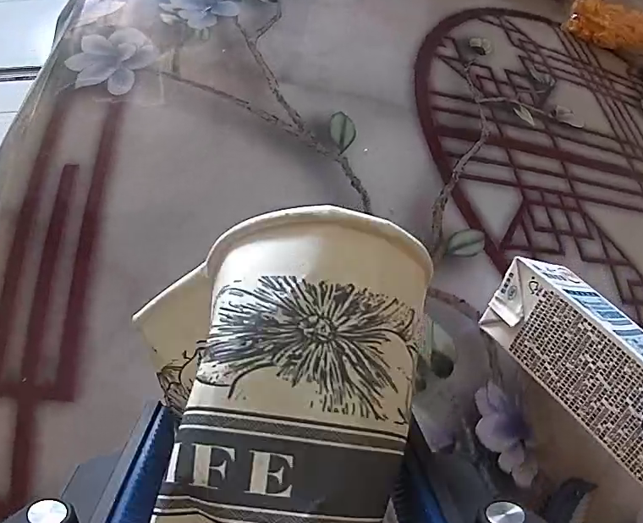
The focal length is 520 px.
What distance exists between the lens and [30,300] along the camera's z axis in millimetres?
203

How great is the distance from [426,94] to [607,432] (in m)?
0.248

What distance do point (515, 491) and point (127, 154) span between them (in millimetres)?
255

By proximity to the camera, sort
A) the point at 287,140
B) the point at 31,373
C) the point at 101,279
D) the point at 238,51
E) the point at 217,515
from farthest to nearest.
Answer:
the point at 238,51
the point at 287,140
the point at 101,279
the point at 31,373
the point at 217,515

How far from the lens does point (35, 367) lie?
0.620 feet

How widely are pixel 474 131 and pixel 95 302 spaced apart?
256 mm

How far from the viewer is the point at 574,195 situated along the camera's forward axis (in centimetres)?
32.7

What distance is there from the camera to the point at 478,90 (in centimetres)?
35.9

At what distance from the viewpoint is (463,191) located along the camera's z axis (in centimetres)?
29.8

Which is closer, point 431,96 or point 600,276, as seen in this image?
point 600,276

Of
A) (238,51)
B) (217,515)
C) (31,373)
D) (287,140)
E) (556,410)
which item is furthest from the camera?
(238,51)

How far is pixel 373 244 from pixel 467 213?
207 mm

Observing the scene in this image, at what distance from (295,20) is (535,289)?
0.262m

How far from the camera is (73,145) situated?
250 millimetres

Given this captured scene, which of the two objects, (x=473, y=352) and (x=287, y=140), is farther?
(x=287, y=140)

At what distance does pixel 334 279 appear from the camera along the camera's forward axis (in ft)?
0.305

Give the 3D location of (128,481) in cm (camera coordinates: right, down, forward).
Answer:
(-3.2, 3.7, 7.7)

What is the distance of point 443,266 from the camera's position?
0.873ft

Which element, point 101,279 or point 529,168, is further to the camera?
point 529,168

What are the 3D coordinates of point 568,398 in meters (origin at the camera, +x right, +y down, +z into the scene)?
(0.098, 0.052, 0.183)

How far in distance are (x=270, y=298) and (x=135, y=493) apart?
0.134ft

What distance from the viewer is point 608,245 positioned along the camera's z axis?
0.312 m

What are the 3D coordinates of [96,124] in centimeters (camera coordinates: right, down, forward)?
(-12.2, -7.7, 26.0)
